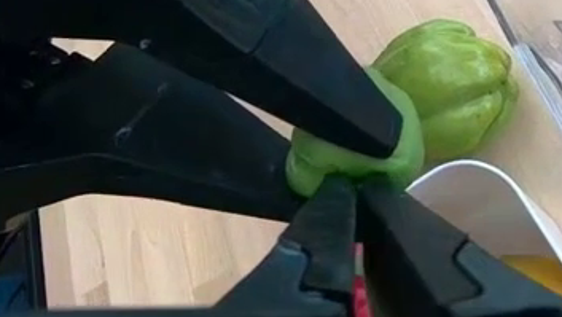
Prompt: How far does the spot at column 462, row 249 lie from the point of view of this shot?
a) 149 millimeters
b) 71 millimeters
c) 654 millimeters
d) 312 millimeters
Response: b

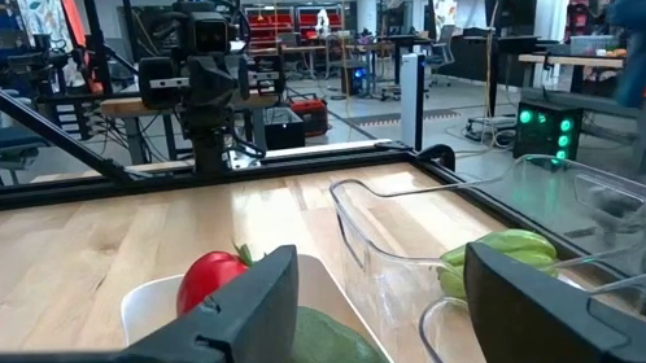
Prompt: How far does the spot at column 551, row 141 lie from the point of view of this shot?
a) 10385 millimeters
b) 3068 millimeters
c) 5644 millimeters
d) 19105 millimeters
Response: b

